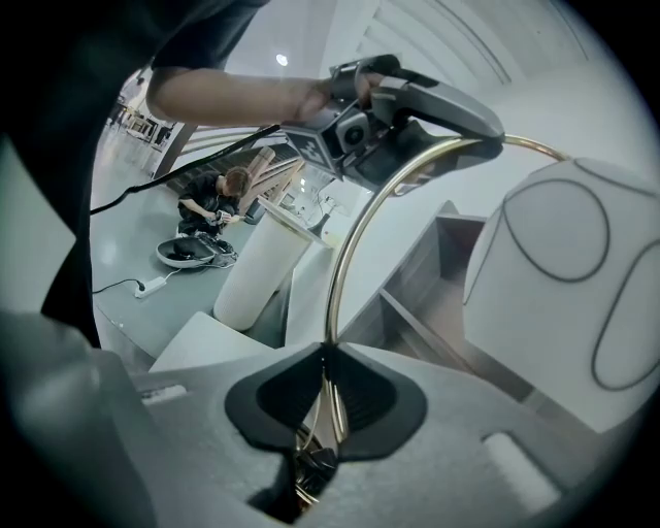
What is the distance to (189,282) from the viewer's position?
0.848 metres

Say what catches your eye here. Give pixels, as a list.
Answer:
- shade (572, 277)

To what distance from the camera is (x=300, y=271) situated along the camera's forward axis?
1.873m

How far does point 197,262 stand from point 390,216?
4.436ft

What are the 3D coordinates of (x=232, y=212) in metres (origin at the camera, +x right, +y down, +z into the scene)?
(-0.962, -0.492, 1.335)

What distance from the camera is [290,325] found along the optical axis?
1.112 metres

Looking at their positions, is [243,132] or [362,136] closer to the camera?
[362,136]

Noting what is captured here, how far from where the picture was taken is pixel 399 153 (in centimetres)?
12.0

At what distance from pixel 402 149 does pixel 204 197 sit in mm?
1546

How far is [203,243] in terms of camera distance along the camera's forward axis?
1092mm

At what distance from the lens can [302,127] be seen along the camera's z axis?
106 mm

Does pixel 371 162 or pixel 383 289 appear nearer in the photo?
pixel 371 162

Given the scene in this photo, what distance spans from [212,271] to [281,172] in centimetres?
273.7

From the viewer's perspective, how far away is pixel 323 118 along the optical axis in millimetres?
102

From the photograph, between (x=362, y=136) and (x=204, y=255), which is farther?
(x=204, y=255)

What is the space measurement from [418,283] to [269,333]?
104.1 centimetres

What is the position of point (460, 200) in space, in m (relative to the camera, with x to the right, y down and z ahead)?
(0.469, -0.228, 0.447)

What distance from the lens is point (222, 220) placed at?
123.2 cm
